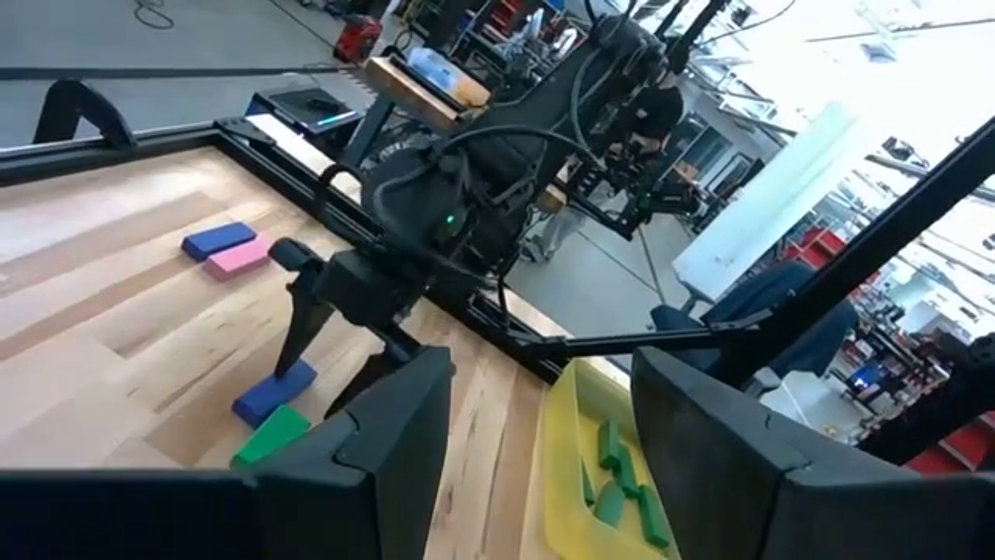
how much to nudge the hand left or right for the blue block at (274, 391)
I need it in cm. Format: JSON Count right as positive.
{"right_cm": -19.9}
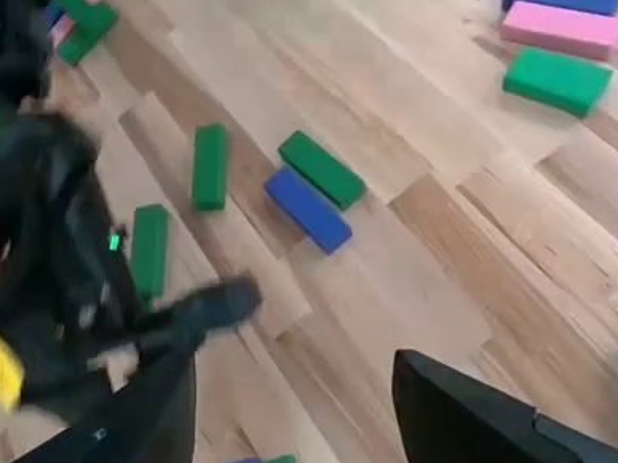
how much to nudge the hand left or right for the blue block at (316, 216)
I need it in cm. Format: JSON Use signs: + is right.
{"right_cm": 2.9}
